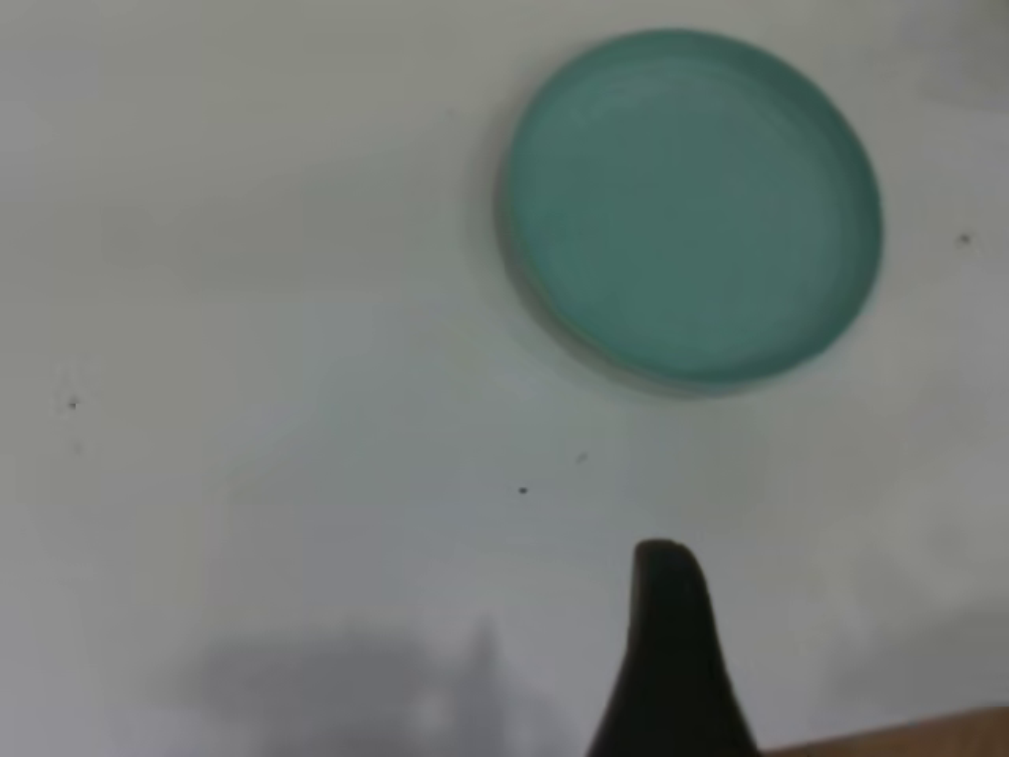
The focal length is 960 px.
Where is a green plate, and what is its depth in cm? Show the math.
Position in the image: (691, 207)
Edge pixels: (527, 107), (858, 311)
Size in pixels = √((858 - 527)² + (311 - 107)²) = 389 px
Physical size ≈ 20.3 cm
Depth = focal length · physical size / size in pixels = 960 · 20.3 / 389 = 50.1 cm
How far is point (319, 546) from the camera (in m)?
0.45
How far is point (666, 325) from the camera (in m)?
0.50
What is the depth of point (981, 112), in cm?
56.5
